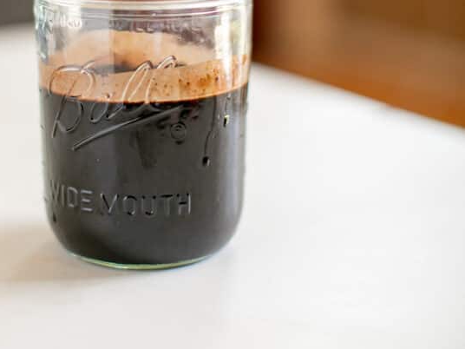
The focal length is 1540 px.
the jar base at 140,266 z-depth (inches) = 21.9
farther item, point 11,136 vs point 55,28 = point 11,136
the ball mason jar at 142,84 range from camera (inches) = 21.2
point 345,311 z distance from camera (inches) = 20.8
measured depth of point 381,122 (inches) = 28.6
